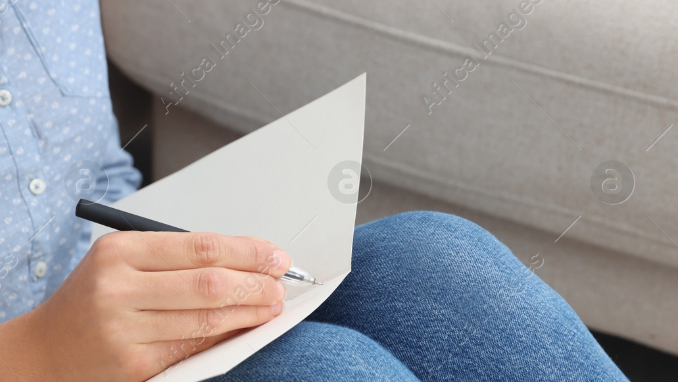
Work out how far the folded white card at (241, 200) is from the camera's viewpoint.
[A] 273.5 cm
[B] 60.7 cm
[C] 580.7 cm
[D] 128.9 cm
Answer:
B
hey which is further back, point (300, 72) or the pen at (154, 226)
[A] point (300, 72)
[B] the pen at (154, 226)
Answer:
A
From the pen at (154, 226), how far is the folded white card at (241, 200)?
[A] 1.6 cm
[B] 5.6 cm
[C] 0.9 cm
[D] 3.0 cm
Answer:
B
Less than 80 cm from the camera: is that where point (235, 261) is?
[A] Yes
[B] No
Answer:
A
